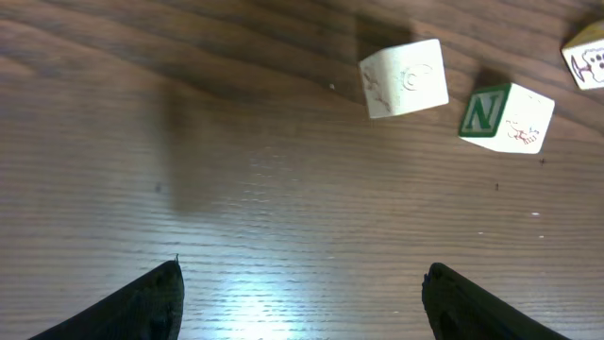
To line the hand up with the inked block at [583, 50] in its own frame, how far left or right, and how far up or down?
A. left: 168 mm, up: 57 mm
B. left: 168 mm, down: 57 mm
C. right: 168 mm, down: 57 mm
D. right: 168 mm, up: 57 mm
D
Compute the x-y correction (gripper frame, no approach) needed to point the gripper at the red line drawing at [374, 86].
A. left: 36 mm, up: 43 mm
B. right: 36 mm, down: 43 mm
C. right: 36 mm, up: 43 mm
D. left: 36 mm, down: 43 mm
C
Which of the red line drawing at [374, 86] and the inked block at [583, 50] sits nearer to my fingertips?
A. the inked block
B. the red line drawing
B
